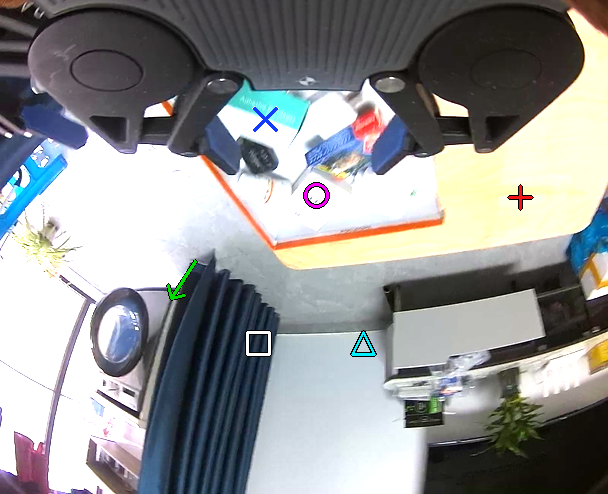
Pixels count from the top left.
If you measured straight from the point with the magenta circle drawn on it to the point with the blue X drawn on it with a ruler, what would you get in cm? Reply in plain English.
Around 12.6 cm.
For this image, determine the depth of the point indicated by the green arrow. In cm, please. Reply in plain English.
The depth is 160.6 cm.
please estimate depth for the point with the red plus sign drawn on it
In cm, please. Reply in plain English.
Depth: 31.5 cm.
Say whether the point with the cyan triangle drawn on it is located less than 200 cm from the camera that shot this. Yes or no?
yes
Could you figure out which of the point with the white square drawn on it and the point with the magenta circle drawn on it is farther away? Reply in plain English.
The farther one is the point with the white square drawn on it.
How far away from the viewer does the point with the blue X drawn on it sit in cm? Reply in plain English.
Somewhere near 22.4 cm.
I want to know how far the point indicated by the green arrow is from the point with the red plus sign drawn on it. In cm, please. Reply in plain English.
Straight line: 178.5 cm.
